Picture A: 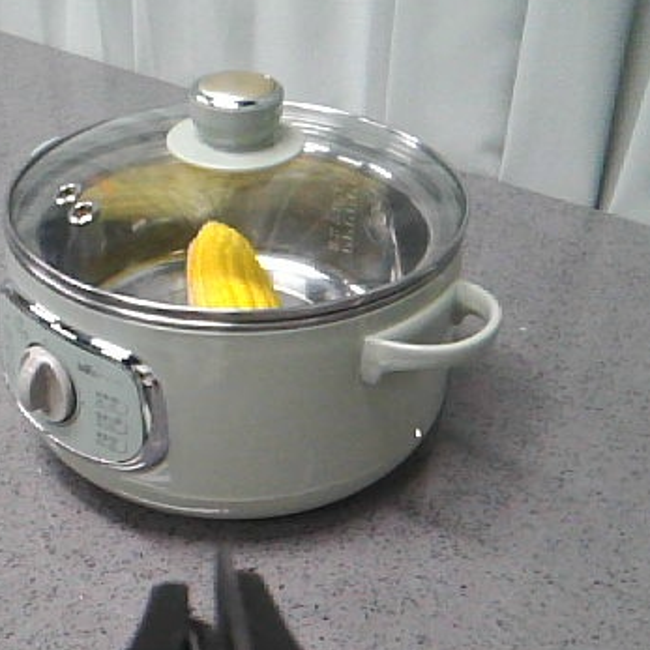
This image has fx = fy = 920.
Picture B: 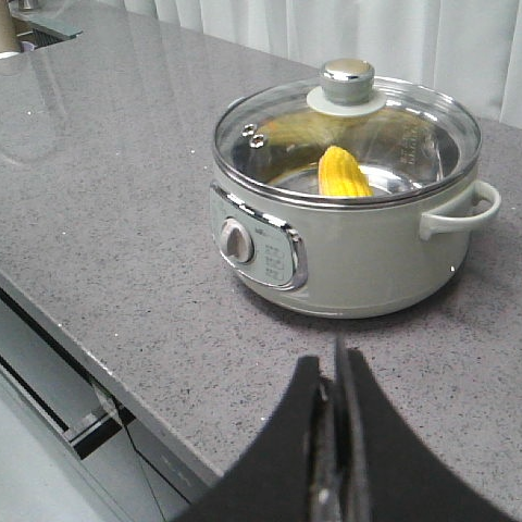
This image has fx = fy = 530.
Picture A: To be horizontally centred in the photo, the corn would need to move right.
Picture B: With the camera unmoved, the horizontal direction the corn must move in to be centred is left.
